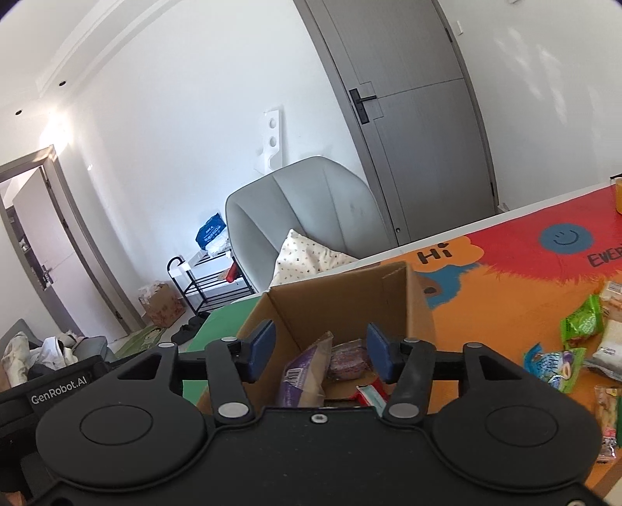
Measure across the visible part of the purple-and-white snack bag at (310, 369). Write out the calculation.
Real span ≈ 3.6 cm
Opposite edges: (286, 366), (326, 372)
Span in pixels = √((326 - 286)² + (372 - 366)²) = 40 px
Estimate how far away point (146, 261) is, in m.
2.247
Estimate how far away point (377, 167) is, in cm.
172.5
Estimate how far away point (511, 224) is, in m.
0.400
